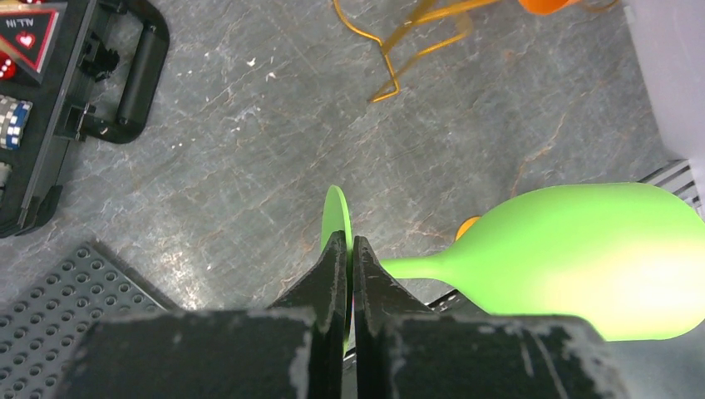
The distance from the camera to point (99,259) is 0.333 meters.
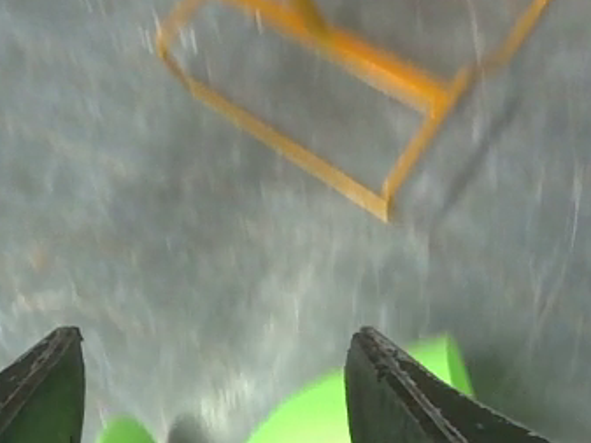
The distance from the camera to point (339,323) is 0.392 meters.
